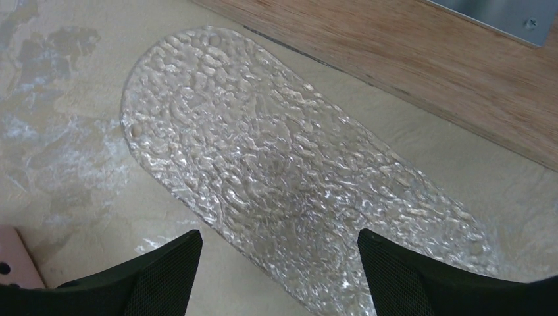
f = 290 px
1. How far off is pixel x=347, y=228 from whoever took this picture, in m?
0.191
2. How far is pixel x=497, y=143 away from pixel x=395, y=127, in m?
0.070
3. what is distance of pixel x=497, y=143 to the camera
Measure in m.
0.193
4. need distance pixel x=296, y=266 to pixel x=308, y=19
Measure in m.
0.167
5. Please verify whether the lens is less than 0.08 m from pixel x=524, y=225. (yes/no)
no
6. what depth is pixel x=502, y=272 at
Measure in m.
0.187
